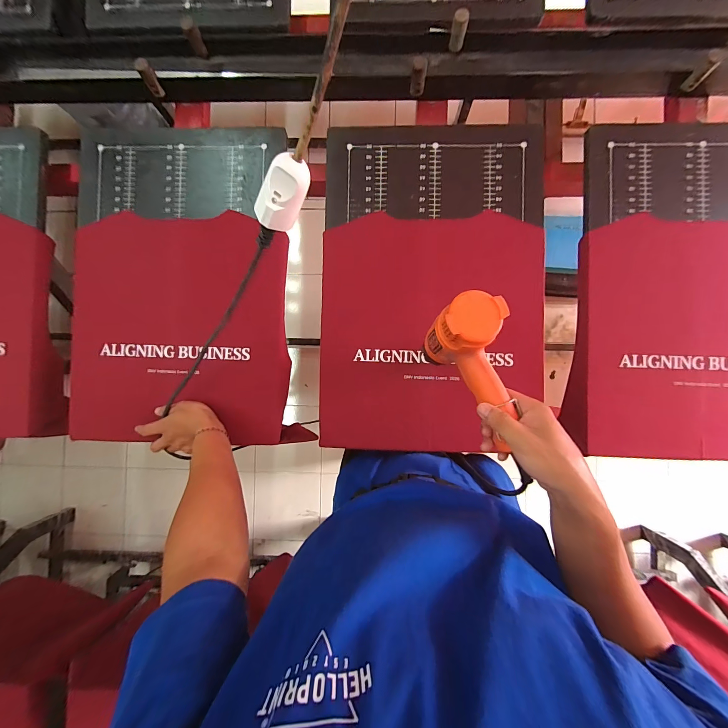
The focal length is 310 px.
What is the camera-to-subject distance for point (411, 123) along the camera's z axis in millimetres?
603

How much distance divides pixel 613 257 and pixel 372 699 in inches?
27.40

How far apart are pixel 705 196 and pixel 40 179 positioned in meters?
1.265

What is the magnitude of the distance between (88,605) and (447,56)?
1946 mm

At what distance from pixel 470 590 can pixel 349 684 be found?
0.406 ft

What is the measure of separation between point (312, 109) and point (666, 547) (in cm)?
194.5

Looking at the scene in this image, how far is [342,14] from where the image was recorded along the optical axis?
0.640 feet

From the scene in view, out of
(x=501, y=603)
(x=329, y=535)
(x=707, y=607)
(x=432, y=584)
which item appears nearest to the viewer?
(x=501, y=603)

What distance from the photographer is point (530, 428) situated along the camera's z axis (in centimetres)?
32.0

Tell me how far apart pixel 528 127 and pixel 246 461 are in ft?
5.036

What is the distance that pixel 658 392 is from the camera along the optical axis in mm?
561

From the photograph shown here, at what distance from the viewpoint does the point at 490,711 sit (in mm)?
175

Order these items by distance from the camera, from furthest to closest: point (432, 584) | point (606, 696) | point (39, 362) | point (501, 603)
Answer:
point (39, 362)
point (432, 584)
point (501, 603)
point (606, 696)

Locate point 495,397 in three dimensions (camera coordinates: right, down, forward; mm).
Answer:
(151, 39, 353)

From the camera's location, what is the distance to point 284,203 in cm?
29.3

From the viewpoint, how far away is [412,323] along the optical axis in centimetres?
57.1

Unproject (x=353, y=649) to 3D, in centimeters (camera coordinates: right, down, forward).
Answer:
(-0.7, 19.7, 21.3)

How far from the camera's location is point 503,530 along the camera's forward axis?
1.156 ft

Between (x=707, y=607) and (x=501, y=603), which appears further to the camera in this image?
(x=707, y=607)

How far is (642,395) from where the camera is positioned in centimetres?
56.1

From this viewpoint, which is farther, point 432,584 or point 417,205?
point 417,205

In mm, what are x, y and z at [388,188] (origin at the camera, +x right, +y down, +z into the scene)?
(46, -328, 575)

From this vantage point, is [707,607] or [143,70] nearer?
[143,70]
